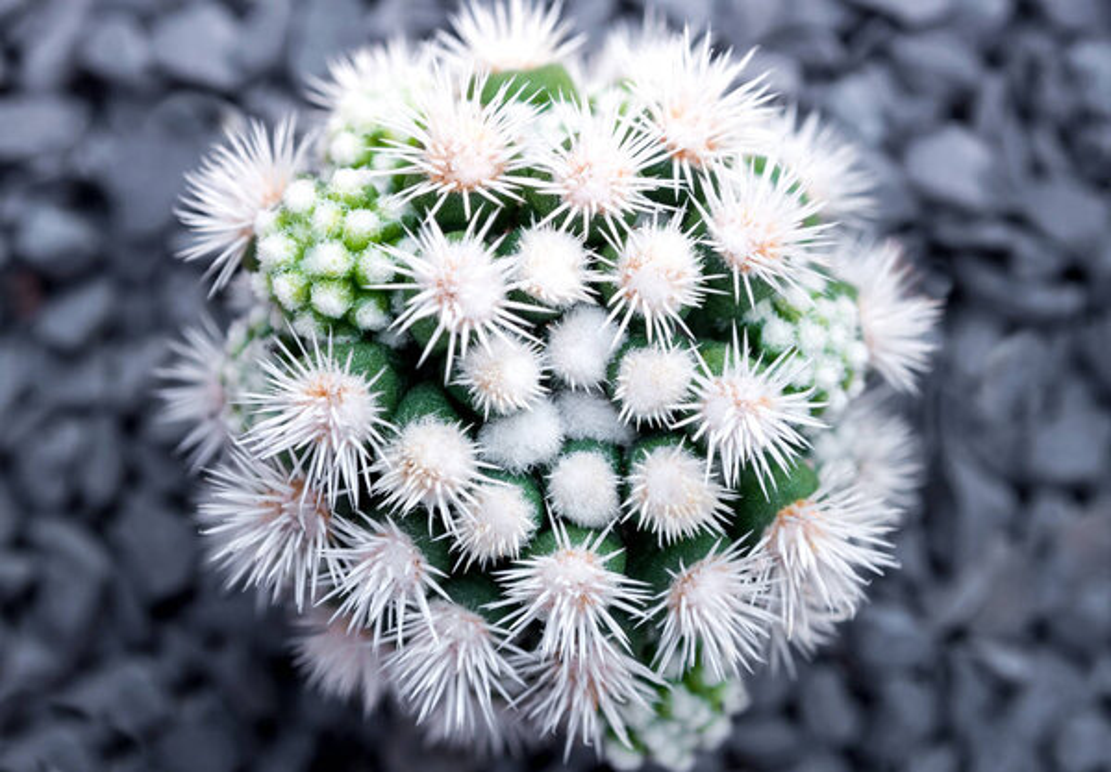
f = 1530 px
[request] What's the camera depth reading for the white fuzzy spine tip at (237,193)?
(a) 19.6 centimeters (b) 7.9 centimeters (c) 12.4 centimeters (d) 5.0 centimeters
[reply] c
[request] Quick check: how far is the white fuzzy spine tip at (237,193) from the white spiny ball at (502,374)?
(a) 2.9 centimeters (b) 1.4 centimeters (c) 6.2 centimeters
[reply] a
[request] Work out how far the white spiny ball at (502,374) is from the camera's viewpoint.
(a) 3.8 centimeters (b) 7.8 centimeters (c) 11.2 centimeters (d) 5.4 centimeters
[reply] c
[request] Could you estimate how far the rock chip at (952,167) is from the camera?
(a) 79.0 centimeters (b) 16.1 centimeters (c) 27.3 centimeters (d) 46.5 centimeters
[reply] b
